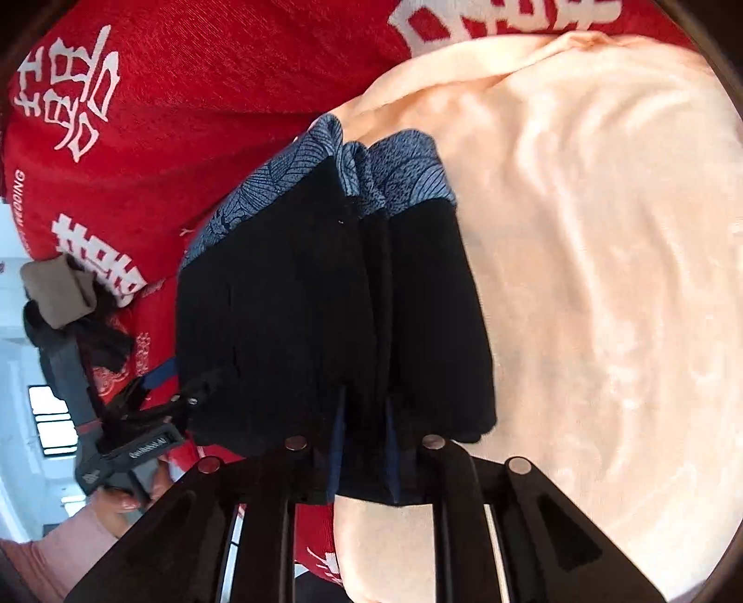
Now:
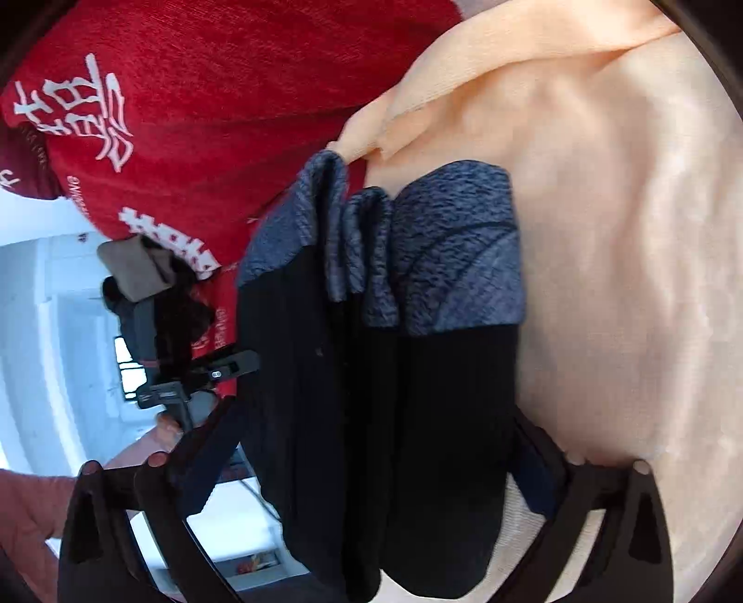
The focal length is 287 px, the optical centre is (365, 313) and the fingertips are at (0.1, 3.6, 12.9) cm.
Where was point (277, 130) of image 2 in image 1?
[252, 125]
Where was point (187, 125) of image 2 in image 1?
[178, 110]
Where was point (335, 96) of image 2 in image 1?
[309, 103]
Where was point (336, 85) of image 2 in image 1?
[312, 94]
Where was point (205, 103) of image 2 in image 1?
[204, 91]
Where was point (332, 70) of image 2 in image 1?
[315, 82]
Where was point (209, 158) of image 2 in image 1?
[183, 147]
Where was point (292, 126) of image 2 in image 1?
[266, 123]
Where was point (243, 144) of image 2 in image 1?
[219, 135]
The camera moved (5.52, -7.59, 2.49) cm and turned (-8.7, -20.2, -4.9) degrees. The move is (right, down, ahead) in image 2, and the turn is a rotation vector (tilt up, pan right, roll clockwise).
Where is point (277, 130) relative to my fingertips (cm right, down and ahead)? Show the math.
In image 1: (252, 125)
Lens distortion: too large to triangulate
Depth by eye ≈ 18.8 cm
Right of the camera ≈ -7.0 cm
Down from the camera ≈ -14.8 cm
From the fingertips = (right, down, depth) − fingertips = (-7.0, -14.8, 18.8) − (0.1, 3.6, 12.9) = (-7.1, -18.4, 5.9) cm
Is that point where the fingertips would close? no
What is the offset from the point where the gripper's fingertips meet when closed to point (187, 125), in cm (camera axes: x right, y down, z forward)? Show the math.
In image 1: (178, 110)
Lens distortion: too large to triangulate
Depth by eye ≈ 17.4 cm
Right of the camera ≈ -15.6 cm
Down from the camera ≈ -16.6 cm
From the fingertips = (right, down, depth) − fingertips = (-15.6, -16.6, 17.4) − (0.1, 3.6, 12.9) = (-15.7, -20.2, 4.5) cm
Is that point where the fingertips would close? no
